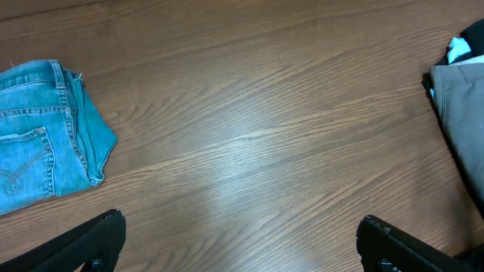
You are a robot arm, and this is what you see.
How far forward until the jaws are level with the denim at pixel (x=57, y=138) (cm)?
About 29.0 cm.
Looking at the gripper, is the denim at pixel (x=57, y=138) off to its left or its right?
Left.
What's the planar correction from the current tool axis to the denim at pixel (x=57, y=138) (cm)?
30.8 cm left, then 10.9 cm down.
